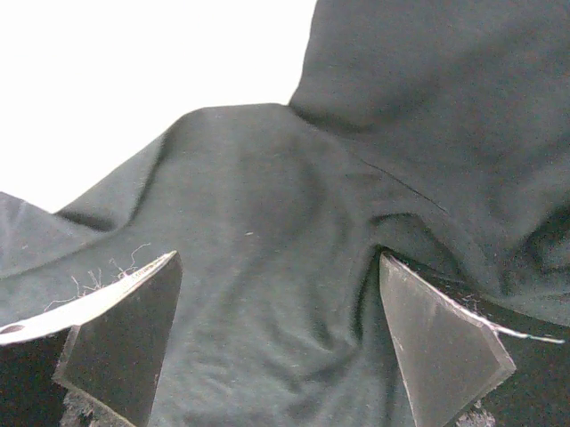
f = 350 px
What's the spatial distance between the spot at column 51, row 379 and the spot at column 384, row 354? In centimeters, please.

14.1 cm

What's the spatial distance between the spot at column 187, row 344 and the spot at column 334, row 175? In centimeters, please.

13.6 cm

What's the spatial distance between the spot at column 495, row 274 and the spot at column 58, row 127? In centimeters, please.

24.6 cm

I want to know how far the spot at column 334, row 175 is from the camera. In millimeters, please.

157 mm

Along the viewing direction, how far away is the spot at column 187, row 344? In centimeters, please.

20.9 cm

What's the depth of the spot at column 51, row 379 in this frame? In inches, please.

2.6 in

